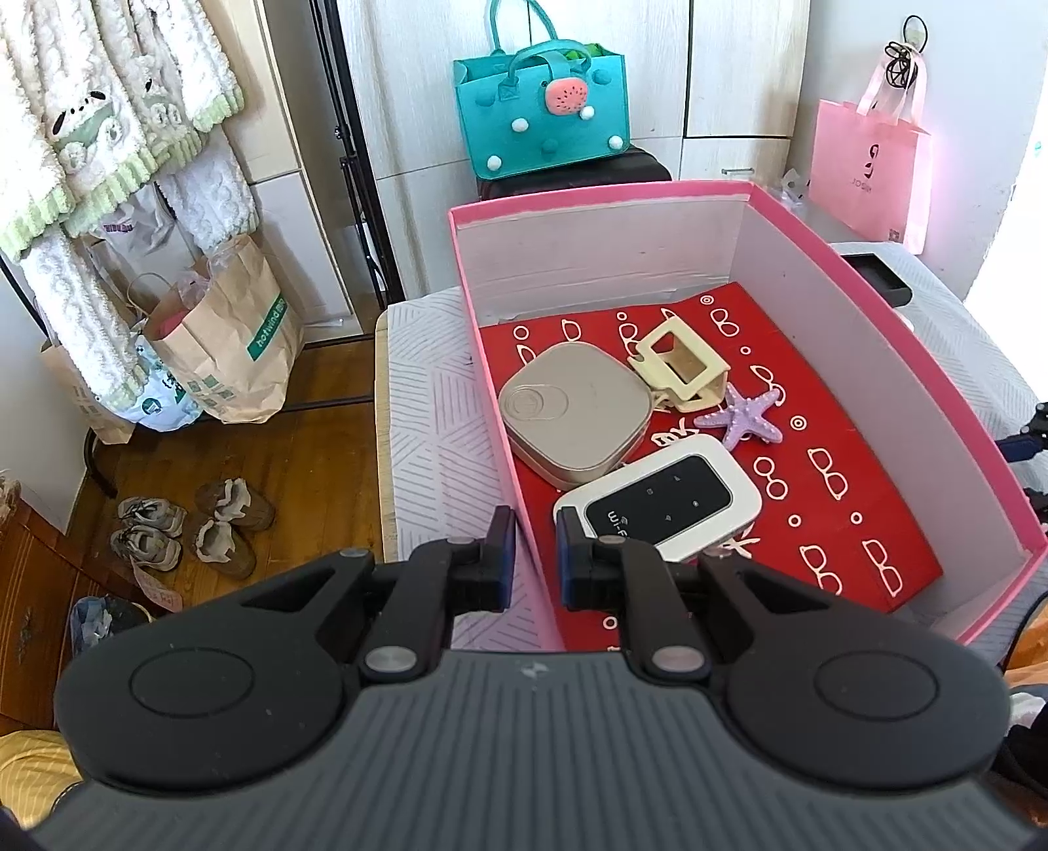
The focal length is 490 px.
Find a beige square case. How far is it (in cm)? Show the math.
Location: (577, 413)
Edge pixels: (522, 367), (625, 457)
Size in the image = sqrt((625 - 522)^2 + (457 - 367)^2) = 137 px
Real size ≈ 7.5 cm
Depth = focal length * real size / size in the image = 490 * 7.5 / 137 = 26.8 cm
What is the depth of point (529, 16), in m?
0.71
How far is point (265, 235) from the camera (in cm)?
102.9
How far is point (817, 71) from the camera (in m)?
0.84
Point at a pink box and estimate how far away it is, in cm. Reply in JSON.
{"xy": [931, 370], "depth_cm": 17.3}
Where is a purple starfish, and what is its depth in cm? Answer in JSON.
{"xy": [744, 423], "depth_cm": 25.2}
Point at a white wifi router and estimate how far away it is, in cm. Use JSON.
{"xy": [662, 508], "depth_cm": 22.6}
